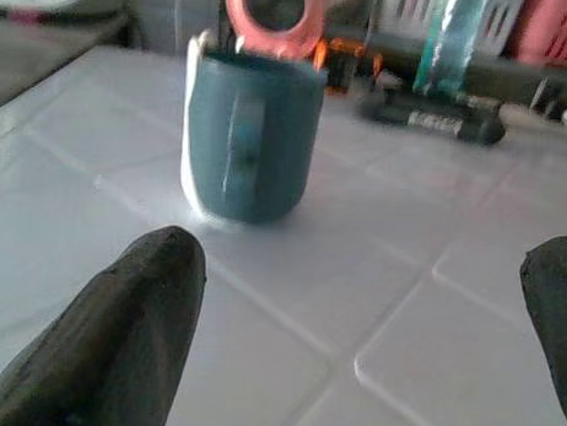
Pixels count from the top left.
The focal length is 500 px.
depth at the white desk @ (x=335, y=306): 9.8 inches.
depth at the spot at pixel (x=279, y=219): 12.6 inches.
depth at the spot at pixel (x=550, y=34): 29.6 inches.
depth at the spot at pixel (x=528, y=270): 3.8 inches.
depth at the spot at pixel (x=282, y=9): 26.8 inches.
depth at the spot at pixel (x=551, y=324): 3.3 inches.
